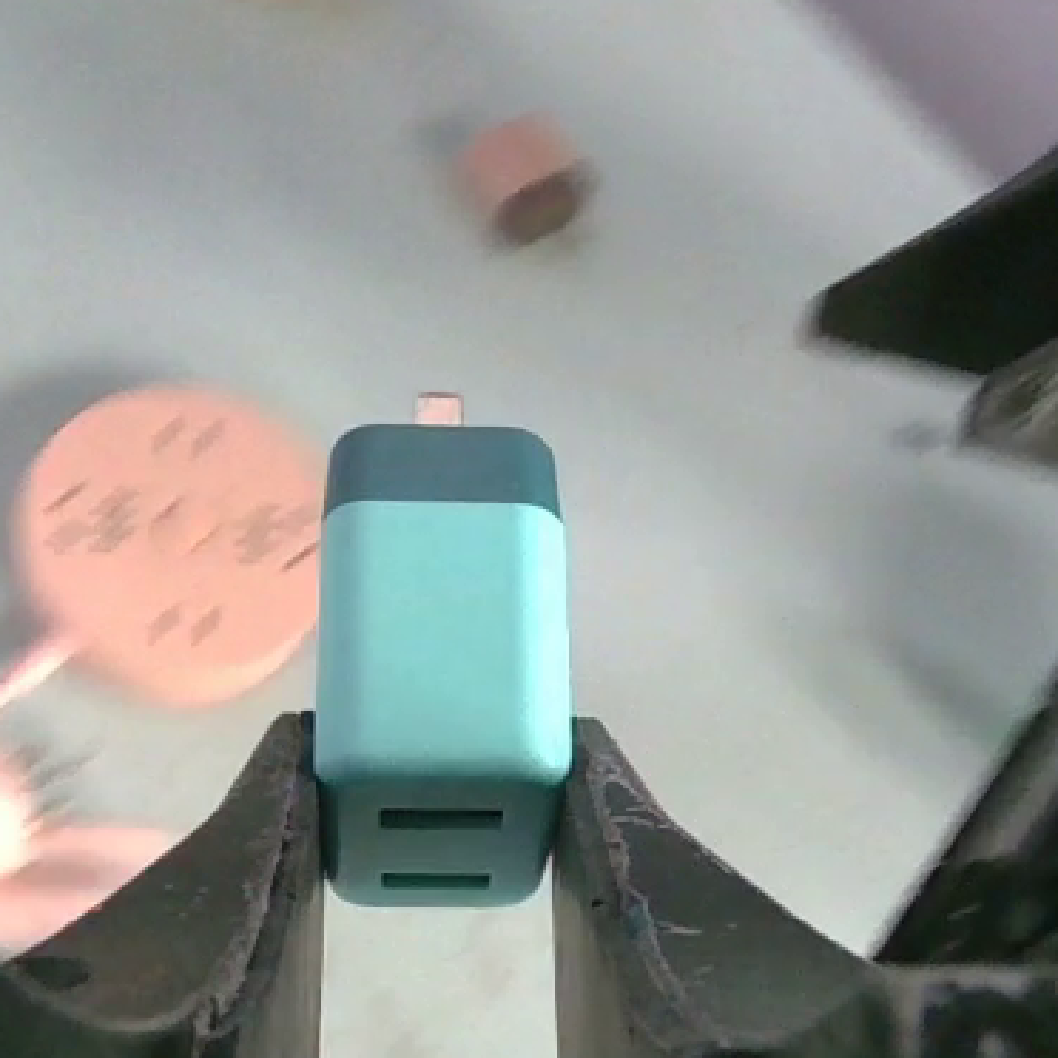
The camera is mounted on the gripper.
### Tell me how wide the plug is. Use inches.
~1.0 in

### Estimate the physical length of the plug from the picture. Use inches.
~2.1 in

